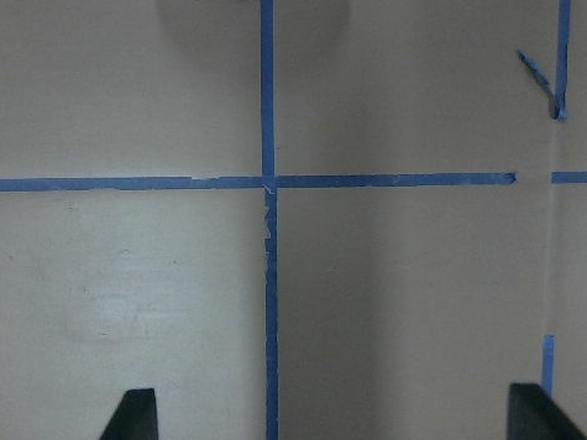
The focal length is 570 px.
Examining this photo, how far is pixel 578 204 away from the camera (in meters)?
0.49

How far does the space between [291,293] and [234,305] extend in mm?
48

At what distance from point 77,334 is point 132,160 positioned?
151 mm

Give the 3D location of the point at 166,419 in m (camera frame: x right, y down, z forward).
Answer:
(-0.107, 0.168, 0.489)

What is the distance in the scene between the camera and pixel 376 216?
47.7cm

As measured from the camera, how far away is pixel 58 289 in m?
0.47

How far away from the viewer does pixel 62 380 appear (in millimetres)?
476

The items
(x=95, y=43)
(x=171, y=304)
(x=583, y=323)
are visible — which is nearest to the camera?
(x=95, y=43)

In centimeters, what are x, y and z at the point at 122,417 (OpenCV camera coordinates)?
(-3.8, 4.4, 13.0)

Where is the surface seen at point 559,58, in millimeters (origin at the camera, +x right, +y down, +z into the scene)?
(219, -133, 470)

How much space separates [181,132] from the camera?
17.93 inches

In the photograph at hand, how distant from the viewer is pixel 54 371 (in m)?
0.47

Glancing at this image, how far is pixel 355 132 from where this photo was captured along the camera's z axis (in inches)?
18.36

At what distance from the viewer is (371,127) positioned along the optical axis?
467 millimetres

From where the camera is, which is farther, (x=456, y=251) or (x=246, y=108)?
(x=456, y=251)

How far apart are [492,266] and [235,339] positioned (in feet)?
0.74

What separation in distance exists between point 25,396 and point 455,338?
36.3cm

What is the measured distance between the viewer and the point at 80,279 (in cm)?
46.6

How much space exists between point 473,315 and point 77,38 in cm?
39.7

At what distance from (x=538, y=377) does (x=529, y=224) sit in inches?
5.37

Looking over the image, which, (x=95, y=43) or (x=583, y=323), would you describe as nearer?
(x=95, y=43)

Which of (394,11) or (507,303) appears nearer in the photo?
(394,11)

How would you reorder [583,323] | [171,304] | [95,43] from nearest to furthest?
[95,43] < [171,304] < [583,323]
